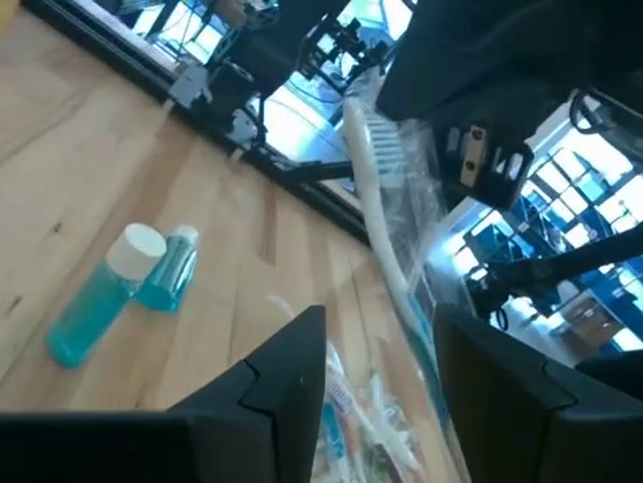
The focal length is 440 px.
The gap between the jaw tips and the tiny bottle seen at [135, 252] is about 6.1 in.
